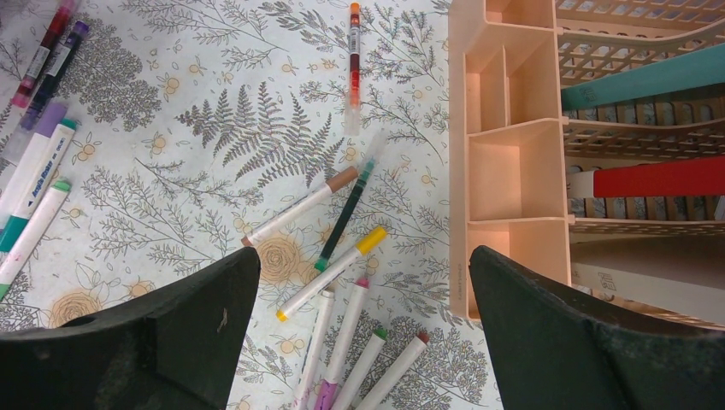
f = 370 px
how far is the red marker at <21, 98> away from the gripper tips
37.2 cm

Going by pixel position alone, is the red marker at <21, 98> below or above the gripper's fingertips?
above

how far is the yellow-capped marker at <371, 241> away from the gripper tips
19.3 cm

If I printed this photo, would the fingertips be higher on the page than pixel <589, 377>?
yes

